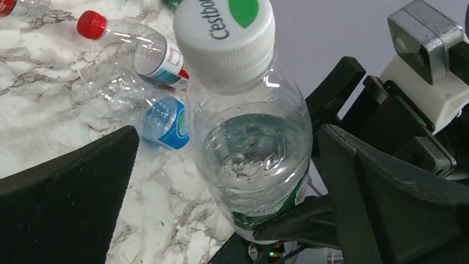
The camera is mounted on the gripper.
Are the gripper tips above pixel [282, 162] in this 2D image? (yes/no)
Yes.

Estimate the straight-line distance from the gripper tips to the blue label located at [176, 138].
I'd put it at 0.286 meters.

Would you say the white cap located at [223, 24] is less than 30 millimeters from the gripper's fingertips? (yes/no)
no

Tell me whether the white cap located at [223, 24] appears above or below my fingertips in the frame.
The white cap located at [223, 24] appears above the fingertips in the frame.

